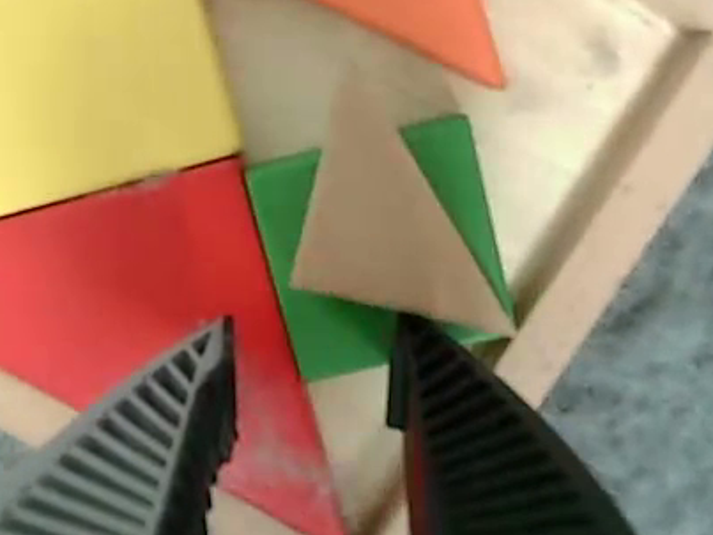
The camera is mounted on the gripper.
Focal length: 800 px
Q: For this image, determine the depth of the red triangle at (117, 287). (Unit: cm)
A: Around 13.0 centimetres.
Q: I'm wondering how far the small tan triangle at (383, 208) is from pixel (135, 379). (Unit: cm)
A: Around 4.6 centimetres.
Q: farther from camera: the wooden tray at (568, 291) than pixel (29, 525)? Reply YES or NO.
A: YES.
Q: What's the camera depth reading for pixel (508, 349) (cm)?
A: Around 13.3 centimetres.
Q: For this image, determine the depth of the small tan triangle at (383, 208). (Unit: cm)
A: Around 12.6 centimetres.
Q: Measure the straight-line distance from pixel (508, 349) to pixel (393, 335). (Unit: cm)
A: Around 2.0 centimetres.
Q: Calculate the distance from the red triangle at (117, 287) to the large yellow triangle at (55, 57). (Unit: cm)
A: Around 3.7 centimetres.
